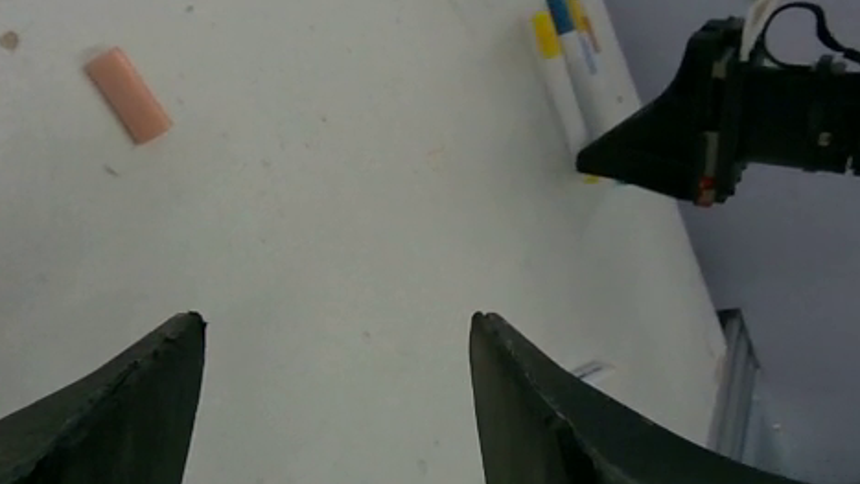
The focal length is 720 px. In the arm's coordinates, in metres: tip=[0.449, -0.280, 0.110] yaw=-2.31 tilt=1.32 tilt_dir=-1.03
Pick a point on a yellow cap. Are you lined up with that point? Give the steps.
Yellow cap: at (544, 24)
Going straight down, the gripper lands at: (101, 364)
Offset right in the image ≈ 0.293 m
Offset up in the image ≈ 0.264 m
Image right, in the arm's axes = (cos(yaw), sin(yaw)) = (cos(-2.31), sin(-2.31)) = (-0.674, -0.739)
Image up, in the arm's axes = (-sin(yaw), cos(yaw)) = (0.739, -0.674)
Move = offset right × image right + offset up × image up = 0.293 × (-0.674, -0.739) + 0.264 × (0.739, -0.674) = (-0.002, -0.394) m
New position = tip + move = (0.449, -0.280) + (-0.002, -0.394) = (0.447, -0.674) m
Length of the move = √((-0.002)² + (-0.394)²) = 0.394 m
Lined up (within 0.02 m)? 0.394 ≥ 0.02, so no
